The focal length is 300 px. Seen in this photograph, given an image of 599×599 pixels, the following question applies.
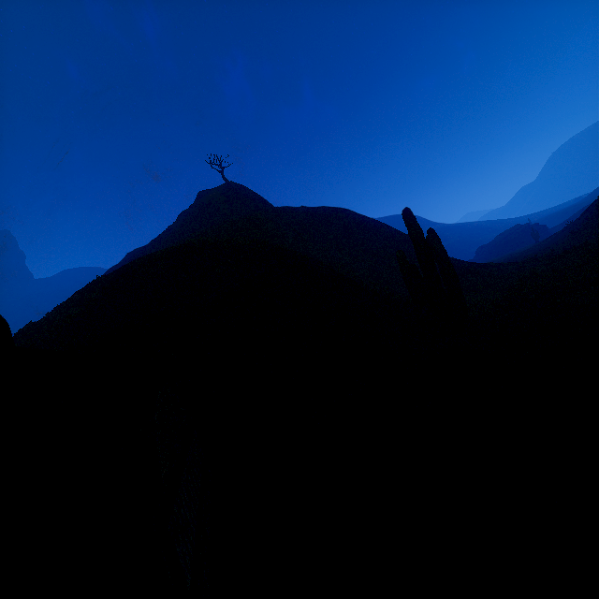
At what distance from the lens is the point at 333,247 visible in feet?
86.2

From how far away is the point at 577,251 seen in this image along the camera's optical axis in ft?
56.3

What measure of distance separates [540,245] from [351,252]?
96.2ft

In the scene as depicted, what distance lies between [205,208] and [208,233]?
15.6m

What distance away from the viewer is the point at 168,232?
119 feet

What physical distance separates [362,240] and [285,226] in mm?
7829

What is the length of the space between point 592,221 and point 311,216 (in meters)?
24.4

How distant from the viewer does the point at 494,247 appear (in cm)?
6919

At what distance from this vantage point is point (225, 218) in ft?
96.3

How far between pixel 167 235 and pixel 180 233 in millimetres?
4809

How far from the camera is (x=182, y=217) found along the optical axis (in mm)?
37969

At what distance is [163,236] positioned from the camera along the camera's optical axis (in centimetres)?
3550

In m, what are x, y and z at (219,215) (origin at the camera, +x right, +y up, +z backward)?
(-8.10, 8.48, -30.33)

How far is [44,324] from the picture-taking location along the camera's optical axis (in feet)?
46.2

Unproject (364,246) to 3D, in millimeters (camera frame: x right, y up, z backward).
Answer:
(5783, 4701, -26625)

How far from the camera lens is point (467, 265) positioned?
2411 centimetres

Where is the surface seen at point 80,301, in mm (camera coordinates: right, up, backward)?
(-8256, -88, -11266)
